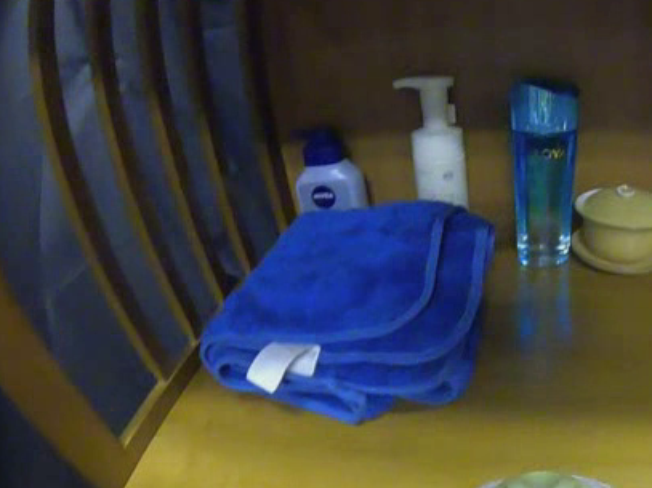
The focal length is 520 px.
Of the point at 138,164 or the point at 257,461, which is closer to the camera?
the point at 257,461

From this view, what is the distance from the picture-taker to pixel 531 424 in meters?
0.27

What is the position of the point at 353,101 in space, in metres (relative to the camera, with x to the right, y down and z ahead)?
(0.015, -0.149, 0.471)

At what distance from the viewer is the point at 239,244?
0.47m

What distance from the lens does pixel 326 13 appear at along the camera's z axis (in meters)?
0.44

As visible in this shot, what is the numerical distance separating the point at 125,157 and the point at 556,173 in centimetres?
31.8

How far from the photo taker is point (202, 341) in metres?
0.36

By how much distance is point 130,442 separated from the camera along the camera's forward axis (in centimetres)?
32.9

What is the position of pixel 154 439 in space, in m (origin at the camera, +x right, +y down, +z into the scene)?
(-0.136, 0.147, 0.346)

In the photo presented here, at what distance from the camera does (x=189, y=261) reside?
0.42 metres

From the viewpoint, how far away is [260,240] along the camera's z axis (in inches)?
19.93

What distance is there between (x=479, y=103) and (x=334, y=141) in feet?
0.43

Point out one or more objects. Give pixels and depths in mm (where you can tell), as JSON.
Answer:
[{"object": "folded blue towel", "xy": [353, 306], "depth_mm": 322}, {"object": "blue glass", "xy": [543, 170]}, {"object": "small blue-capped bottle", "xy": [329, 175], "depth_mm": 470}, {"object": "white pump bottle", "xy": [438, 143], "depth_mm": 420}, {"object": "wooden countertop", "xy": [649, 434], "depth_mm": 233}, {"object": "lidded tan cup", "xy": [627, 223], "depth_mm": 343}]

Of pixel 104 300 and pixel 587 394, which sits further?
pixel 104 300

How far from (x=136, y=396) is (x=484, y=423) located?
259mm

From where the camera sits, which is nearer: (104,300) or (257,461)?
(257,461)

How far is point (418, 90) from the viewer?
0.41 metres

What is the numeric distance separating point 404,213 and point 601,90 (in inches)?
8.08
